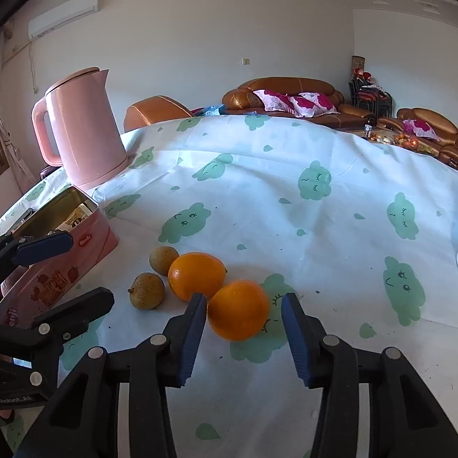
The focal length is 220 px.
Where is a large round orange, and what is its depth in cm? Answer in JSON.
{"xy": [236, 312], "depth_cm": 11.3}
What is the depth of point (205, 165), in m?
0.31
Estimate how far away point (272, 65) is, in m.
2.20
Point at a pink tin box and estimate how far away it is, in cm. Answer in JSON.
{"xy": [94, 239], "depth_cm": 17.7}
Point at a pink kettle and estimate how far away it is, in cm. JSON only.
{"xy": [86, 161], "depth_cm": 29.7}
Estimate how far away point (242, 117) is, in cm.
31.3
